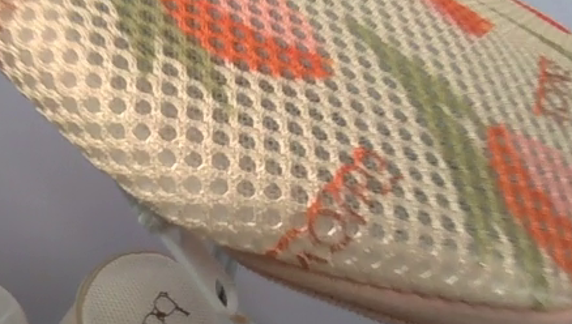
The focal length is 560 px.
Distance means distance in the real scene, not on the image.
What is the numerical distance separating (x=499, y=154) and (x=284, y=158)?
3.5cm

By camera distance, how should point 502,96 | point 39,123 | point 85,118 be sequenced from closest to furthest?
point 85,118 < point 502,96 < point 39,123

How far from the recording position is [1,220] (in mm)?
599

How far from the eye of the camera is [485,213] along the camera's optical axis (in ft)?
0.276

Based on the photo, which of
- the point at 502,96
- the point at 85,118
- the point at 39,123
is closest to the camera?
the point at 85,118

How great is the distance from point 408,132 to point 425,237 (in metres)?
0.017

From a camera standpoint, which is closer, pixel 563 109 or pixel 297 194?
pixel 297 194

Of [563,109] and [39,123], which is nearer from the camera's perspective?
[563,109]

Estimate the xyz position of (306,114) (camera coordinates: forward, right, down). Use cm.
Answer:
(8.3, 0.2, -0.7)

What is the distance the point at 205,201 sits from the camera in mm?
73

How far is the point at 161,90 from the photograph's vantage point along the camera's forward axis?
0.249 feet

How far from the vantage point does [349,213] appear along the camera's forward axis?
0.077 metres

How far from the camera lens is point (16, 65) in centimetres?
7.4

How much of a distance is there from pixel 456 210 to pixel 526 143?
2.1 centimetres

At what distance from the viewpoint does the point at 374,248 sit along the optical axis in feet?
0.251

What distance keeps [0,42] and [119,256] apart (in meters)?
0.528

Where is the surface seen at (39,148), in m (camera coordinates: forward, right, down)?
(0.605, -0.278, -0.017)

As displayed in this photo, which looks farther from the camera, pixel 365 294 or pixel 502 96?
pixel 502 96

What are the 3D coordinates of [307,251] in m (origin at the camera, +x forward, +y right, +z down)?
(0.075, 0.003, 0.012)

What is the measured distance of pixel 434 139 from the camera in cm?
8.8

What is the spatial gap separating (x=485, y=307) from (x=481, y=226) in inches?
0.44

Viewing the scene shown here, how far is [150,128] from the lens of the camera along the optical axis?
7.3cm

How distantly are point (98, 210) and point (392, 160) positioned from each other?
648 mm
